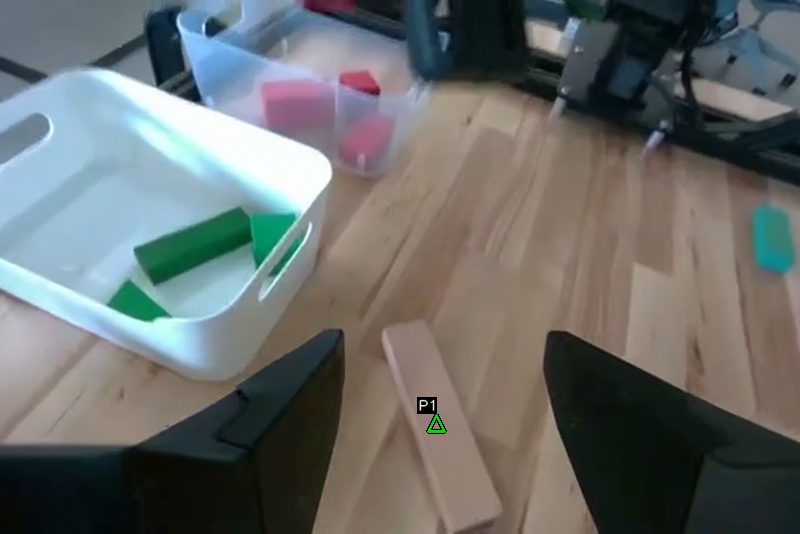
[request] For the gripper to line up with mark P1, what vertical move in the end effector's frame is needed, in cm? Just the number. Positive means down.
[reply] +11.7
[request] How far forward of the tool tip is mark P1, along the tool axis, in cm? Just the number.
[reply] 12.9
